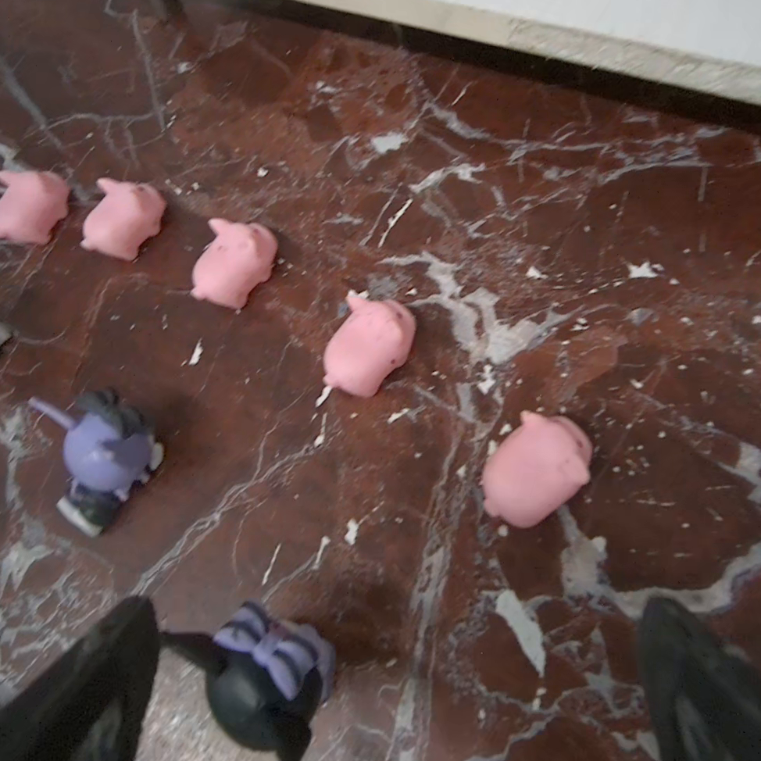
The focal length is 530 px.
> Which side should I shove the purple figurine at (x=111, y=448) from, right or left, so it slides out of the frame across the closer side edge?
A: right
B: left
A
> If the gripper's lateral error is its position minus the purple figurine's, with leftward positive in the camera view, is that error positive or negative?
A: positive
B: negative
B
> Once the picture is rotated 180 degrees, which would have the larger top-origin y pixel value, the purple figurine or the lilac bow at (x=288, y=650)?
A: the purple figurine
B: the lilac bow
A
